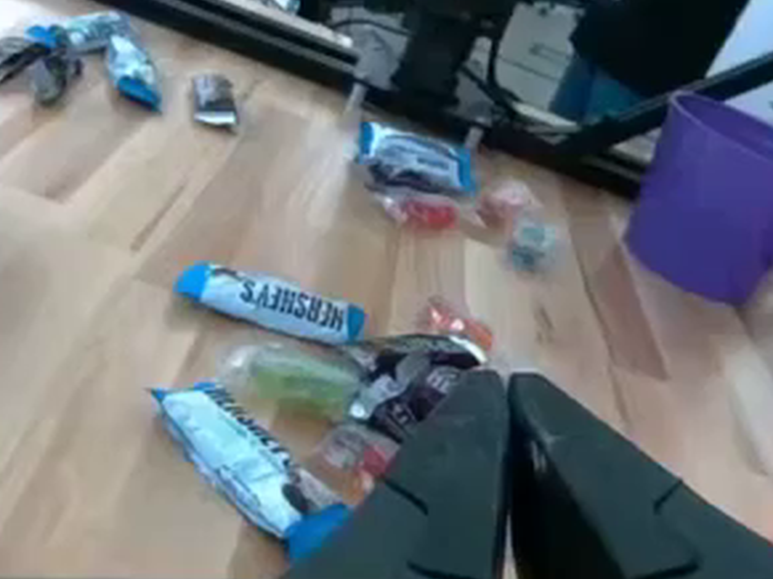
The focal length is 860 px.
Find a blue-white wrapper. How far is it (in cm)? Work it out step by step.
Pixel: (258, 298)
Opposite edges: (185, 274), (359, 332)
Size in pixels = √((359 - 185)² + (332 - 274)²) = 183 px
Physical size ≈ 8.8 cm
Distance from the camera = focal length · physical size / size in pixels = 860 · 8.8 / 183 = 41.4 cm
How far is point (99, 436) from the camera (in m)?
0.321
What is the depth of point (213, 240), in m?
0.468
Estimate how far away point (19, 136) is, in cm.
48.4
